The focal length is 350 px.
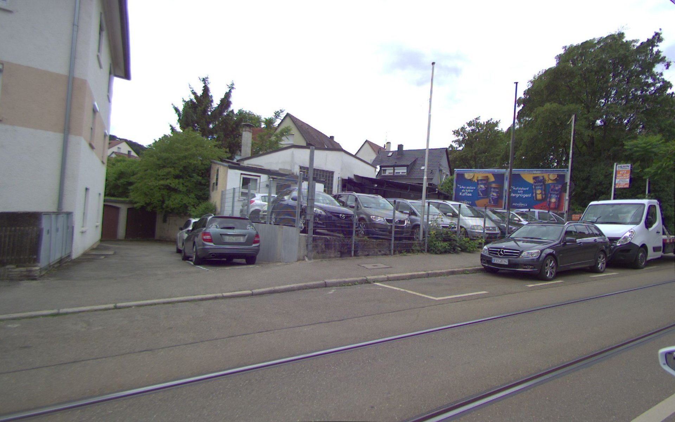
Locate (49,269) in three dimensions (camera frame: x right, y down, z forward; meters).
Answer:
(-6.50, 1.21, 7.73)

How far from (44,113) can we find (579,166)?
30086 millimetres

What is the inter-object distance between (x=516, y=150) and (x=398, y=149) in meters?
22.0

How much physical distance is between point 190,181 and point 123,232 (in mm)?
5555

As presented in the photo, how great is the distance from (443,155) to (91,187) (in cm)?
3960

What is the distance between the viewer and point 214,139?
25.2 meters

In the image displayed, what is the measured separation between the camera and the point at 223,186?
1884 cm

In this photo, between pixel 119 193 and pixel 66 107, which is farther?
pixel 119 193

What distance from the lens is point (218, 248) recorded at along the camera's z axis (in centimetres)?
923

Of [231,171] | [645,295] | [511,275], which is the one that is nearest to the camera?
[645,295]

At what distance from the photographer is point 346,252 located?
10385 millimetres

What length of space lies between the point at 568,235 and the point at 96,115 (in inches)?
675

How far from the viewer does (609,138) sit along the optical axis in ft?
95.4

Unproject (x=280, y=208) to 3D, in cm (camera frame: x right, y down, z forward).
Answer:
(-184, -15, 1060)

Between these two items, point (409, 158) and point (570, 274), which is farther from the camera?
point (409, 158)

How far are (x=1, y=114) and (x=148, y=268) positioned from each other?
235 inches

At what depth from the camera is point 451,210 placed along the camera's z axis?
12.6 metres

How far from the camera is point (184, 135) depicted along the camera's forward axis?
73.8ft

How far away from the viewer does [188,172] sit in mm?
23223

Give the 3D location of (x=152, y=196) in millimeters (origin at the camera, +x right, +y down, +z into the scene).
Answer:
(-11789, -1066, 21758)

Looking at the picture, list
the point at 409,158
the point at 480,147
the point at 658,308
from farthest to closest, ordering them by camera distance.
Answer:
the point at 480,147
the point at 409,158
the point at 658,308

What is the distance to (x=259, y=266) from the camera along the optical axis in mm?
8503
